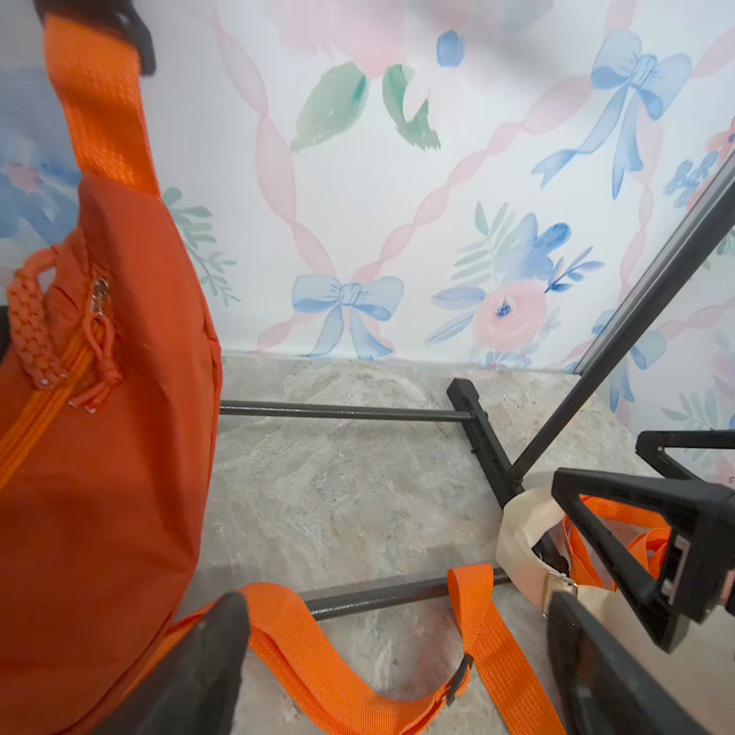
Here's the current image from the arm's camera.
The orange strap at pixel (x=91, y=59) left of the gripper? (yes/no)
Yes
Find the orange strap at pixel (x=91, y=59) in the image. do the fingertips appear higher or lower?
Lower
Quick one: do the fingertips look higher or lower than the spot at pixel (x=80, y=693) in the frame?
Higher
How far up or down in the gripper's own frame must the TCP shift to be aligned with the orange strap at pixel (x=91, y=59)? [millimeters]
up by 119
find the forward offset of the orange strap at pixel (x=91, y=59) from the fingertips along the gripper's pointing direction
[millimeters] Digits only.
135
